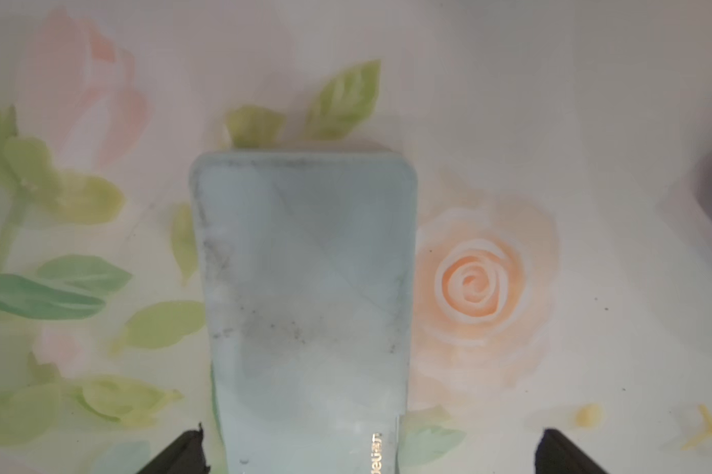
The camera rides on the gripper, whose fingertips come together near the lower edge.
the pale blue case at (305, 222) left/right from fingers	0.8 inches to the left
estimated depth of the pale blue case	3.9 inches
